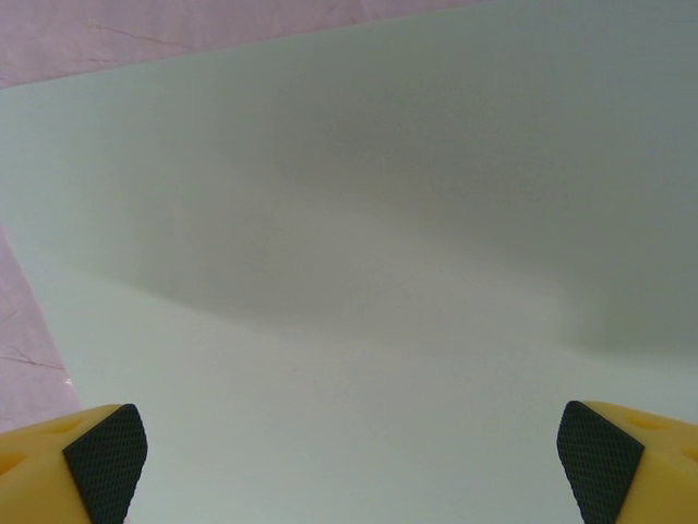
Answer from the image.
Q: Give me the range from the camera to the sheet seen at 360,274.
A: approximately 0.108 m
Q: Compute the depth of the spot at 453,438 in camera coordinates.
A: approximately 0.123 m
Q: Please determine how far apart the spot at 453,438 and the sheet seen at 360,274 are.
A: approximately 0.057 m
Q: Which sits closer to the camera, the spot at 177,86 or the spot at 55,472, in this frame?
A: the spot at 55,472
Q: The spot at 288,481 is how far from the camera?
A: approximately 0.137 m
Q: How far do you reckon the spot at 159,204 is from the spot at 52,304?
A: approximately 0.048 m
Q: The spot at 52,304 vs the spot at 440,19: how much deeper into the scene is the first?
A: approximately 0.037 m
